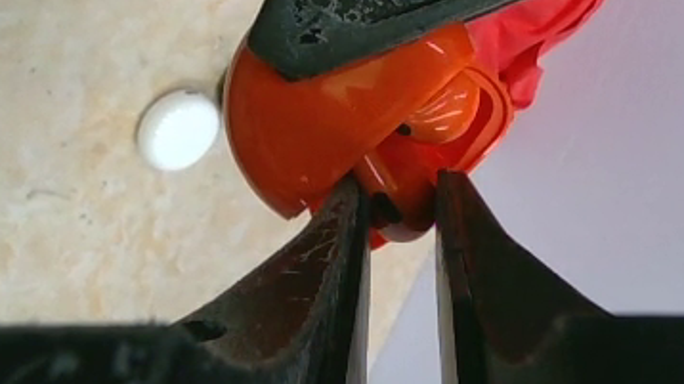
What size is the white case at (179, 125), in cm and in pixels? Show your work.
Real span ≈ 5.1 cm
Opposite edges: (157, 170), (198, 88)
Span in pixels = √((198 - 157)² + (170 - 88)²) = 92 px
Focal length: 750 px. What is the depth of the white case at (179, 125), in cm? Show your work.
Depth = focal length · real span / span in pixels = 750 · 5.1 / 92 = 41.6 cm
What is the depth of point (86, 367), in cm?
3.3
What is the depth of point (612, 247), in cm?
75.6
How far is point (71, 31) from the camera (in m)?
0.357
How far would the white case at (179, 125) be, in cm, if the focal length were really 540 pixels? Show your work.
Depth = focal length · real span / span in pixels = 540 · 5.1 / 92 = 29.9 cm
